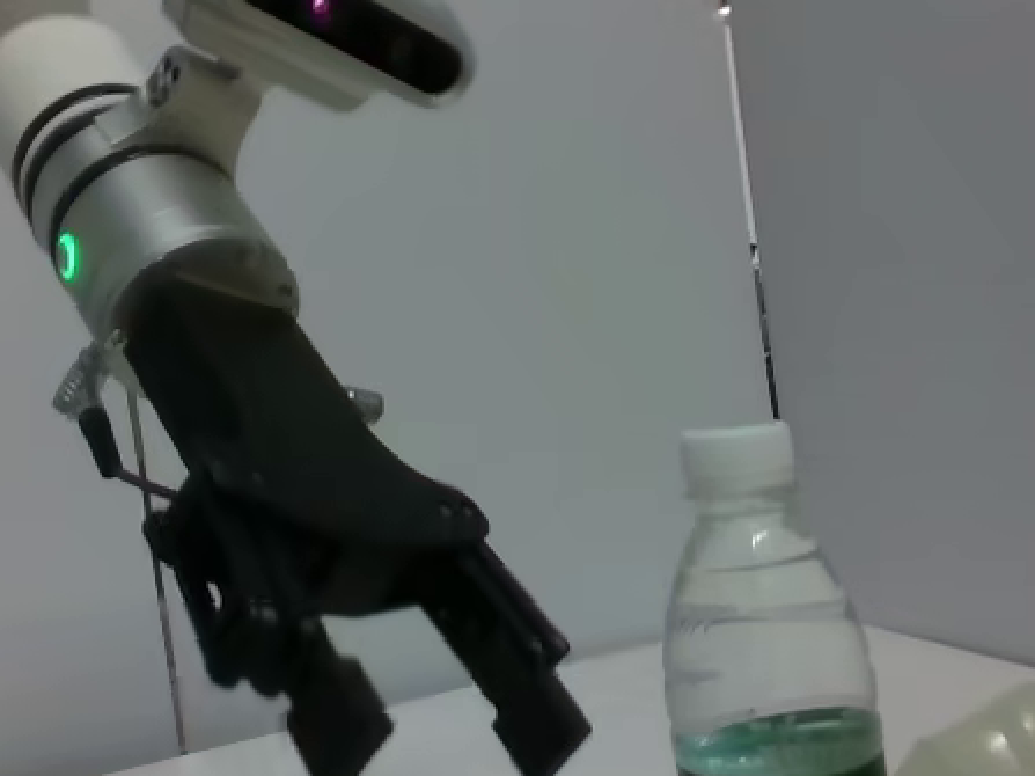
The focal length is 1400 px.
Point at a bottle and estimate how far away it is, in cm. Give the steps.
Location: (772, 691)
Endpoints: (667, 698), (871, 674)
Size in the image = √((871 − 667)² + (698 − 674)²) = 205 px
Actual size ≈ 5.9 cm
Depth = focal length × actual size ÷ size in the image = 1400 × 5.9 ÷ 205 = 40.3 cm
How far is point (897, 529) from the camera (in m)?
0.84
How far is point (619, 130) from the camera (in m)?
0.90
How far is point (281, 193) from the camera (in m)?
0.83
